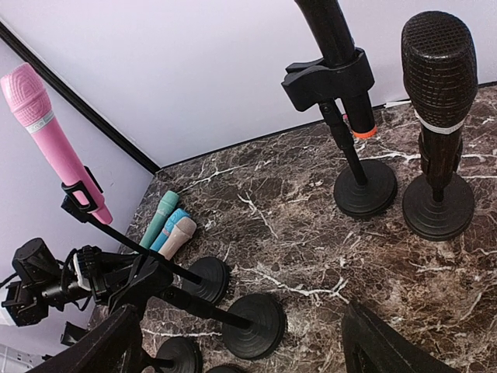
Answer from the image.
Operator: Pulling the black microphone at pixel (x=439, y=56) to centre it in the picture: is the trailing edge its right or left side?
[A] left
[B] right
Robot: B
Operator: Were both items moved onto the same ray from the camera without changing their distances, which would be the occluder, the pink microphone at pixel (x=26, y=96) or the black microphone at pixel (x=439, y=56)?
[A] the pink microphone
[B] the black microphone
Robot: B
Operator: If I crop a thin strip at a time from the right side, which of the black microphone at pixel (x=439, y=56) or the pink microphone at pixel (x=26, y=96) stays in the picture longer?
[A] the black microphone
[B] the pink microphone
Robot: B
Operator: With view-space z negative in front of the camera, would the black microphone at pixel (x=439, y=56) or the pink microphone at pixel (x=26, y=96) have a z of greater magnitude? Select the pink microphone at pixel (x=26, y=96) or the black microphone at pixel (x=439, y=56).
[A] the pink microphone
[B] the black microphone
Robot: A
